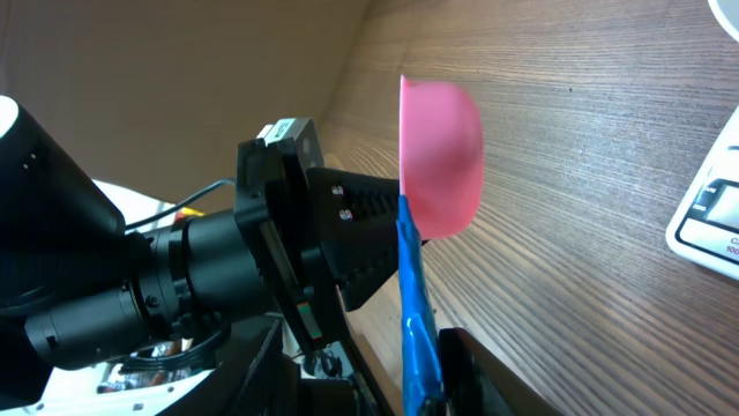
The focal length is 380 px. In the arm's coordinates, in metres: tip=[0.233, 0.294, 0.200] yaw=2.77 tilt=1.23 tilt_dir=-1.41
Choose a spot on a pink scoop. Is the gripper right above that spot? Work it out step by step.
Pink scoop: pixel (442, 155)
Spot straight below the gripper: (692, 386)
Offset right in the picture ≈ 0.002 m
Offset up in the picture ≈ 0.074 m
Picture right, in the arm's axes = (cos(yaw), sin(yaw)) = (cos(2.77), sin(2.77)) = (-0.932, 0.363)
Picture up, in the arm's axes = (-sin(yaw), cos(yaw)) = (-0.363, -0.932)
Move = offset right × picture right + offset up × picture up = 0.002 × (-0.932, 0.363) + 0.074 × (-0.363, -0.932) = (-0.029, -0.068) m
Goal = tip + move = (0.233, 0.294) + (-0.029, -0.068) = (0.204, 0.226) m
Length of the move = √((-0.029)² + (-0.068)²) = 0.074 m
Lined up (within 0.02 m)? 0.074 ≥ 0.02, so no
